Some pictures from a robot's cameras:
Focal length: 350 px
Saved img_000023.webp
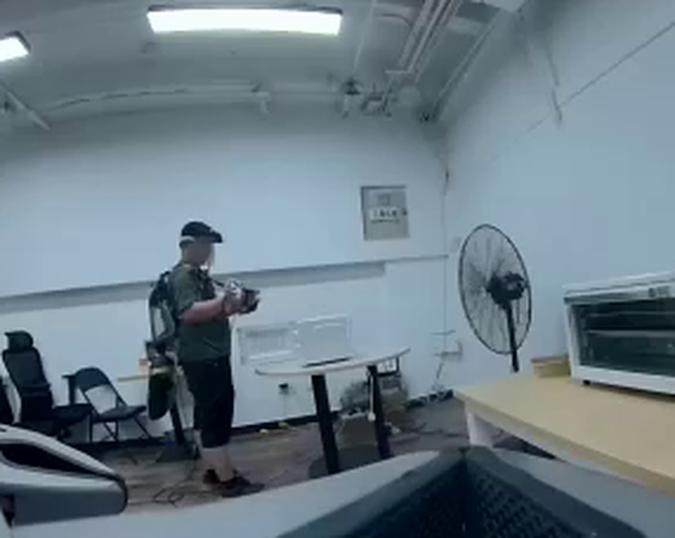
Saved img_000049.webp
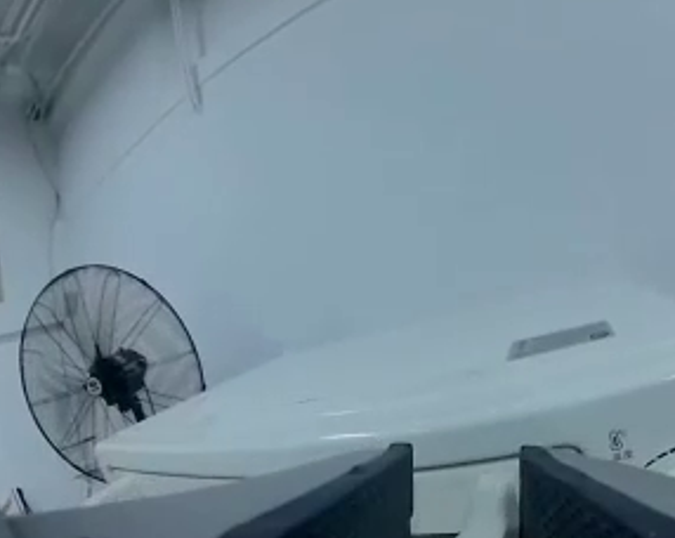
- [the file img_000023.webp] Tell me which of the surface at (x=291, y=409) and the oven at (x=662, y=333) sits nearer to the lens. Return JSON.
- {"answer": "oven at (x=662, y=333)"}
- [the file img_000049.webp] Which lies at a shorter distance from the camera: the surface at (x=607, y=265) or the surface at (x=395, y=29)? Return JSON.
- {"answer": "surface at (x=607, y=265)"}
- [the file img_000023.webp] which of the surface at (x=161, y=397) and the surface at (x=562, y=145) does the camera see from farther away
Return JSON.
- {"answer": "surface at (x=161, y=397)"}
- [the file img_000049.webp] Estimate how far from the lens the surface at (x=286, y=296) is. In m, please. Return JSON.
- {"answer_m": 1.31}
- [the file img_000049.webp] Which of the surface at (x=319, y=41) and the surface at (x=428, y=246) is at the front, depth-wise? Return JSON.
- {"answer": "surface at (x=428, y=246)"}
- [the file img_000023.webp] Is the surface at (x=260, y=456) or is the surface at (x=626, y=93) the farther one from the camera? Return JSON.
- {"answer": "surface at (x=260, y=456)"}
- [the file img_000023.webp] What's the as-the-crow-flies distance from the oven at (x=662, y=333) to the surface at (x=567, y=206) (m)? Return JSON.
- {"answer_m": 1.55}
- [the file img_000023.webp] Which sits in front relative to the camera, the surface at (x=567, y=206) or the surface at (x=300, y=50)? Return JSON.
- {"answer": "surface at (x=567, y=206)"}
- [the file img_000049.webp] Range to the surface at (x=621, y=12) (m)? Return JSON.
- {"answer_m": 0.64}
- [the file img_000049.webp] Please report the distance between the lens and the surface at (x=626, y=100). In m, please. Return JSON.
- {"answer_m": 0.67}
